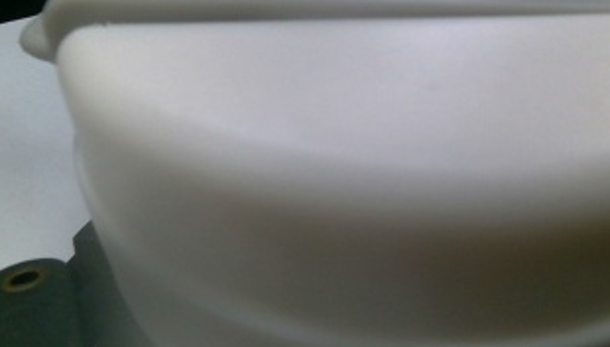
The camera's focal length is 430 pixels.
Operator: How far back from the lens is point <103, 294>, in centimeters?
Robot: 7.5cm
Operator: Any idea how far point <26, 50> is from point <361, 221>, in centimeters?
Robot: 34.0cm
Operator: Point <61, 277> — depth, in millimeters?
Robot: 65mm
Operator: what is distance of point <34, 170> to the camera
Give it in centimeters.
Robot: 20.3cm
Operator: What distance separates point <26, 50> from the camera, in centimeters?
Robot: 30.4cm
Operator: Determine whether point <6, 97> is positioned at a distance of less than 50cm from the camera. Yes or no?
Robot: Yes
